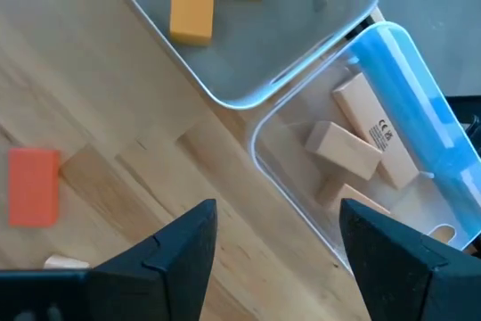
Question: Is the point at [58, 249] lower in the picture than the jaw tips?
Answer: yes

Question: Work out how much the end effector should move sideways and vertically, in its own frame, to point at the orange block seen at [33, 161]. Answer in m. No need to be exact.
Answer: left by 0.18 m, then down by 0.02 m

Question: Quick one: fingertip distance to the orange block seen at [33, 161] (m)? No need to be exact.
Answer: 0.21 m

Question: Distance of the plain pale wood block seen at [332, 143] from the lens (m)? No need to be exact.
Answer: 0.25 m

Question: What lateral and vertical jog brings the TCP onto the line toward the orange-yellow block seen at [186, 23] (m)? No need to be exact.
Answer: left by 0.06 m, then up by 0.08 m

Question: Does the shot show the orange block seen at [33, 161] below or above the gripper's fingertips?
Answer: above

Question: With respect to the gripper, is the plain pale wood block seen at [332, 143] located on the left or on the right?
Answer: right

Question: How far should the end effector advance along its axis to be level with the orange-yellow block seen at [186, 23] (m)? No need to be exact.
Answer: 0.14 m

